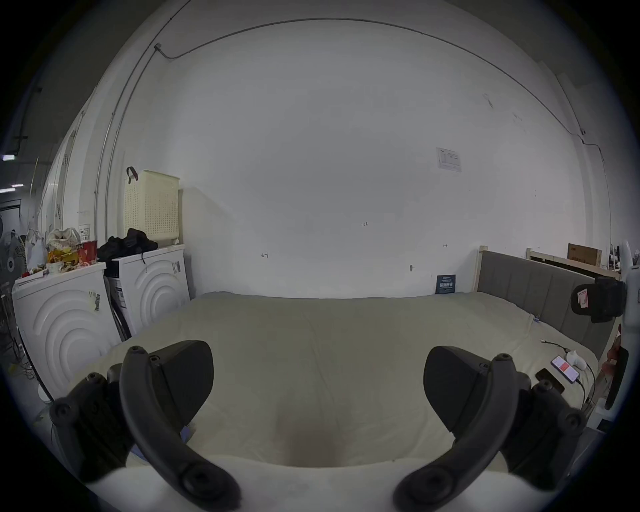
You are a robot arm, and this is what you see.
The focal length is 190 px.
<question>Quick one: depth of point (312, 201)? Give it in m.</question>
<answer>1.148 m</answer>
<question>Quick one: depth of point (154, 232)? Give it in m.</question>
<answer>0.872 m</answer>
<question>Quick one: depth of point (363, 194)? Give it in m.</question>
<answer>1.126 m</answer>
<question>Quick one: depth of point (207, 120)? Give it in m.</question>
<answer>1.076 m</answer>
